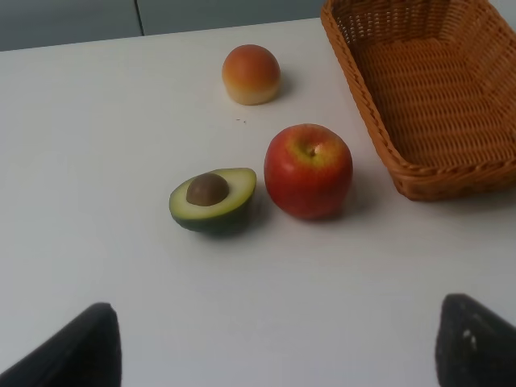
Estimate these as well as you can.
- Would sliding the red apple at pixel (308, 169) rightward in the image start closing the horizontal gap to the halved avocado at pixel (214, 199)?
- no
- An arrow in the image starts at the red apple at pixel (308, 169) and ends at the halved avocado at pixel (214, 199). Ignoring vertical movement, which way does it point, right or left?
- left
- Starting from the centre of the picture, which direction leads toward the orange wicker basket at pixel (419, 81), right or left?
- right
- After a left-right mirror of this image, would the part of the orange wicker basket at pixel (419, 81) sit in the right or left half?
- left
